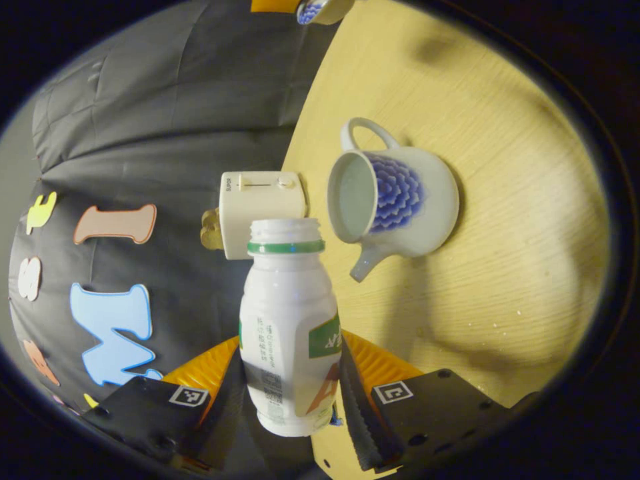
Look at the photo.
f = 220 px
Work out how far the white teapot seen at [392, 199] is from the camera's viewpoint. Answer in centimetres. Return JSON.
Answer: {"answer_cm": 10.9}
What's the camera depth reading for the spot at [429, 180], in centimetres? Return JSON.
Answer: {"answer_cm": 11.4}
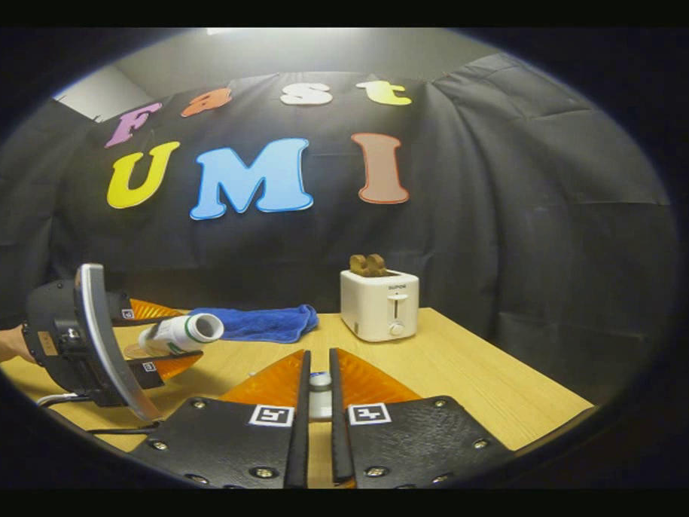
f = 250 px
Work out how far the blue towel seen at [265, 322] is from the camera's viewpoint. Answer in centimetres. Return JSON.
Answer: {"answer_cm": 49.7}
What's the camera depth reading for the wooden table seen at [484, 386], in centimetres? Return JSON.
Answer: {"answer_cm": 23.6}
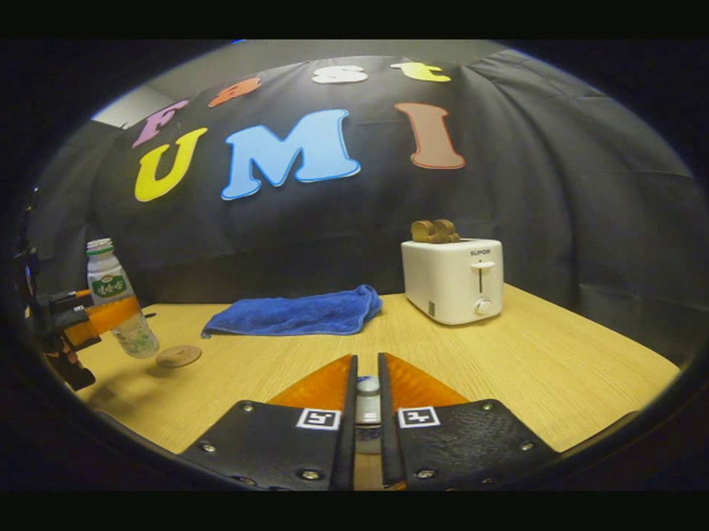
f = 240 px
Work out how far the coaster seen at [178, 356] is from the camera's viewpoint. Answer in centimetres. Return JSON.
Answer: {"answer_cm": 28.7}
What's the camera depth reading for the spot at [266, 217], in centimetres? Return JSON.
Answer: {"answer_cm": 54.0}
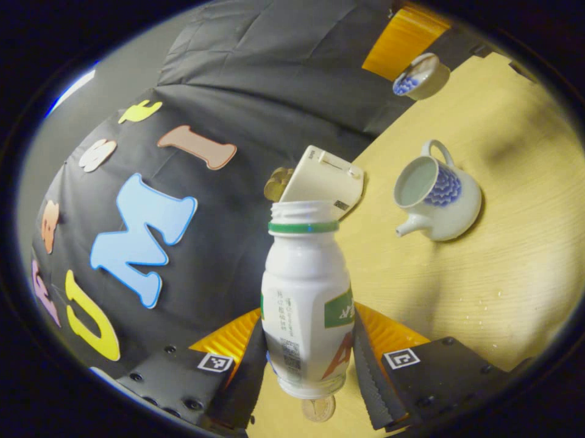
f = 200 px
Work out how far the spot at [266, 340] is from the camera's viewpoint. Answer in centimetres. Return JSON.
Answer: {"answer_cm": 10.3}
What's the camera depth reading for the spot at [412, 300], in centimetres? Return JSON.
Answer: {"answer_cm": 16.2}
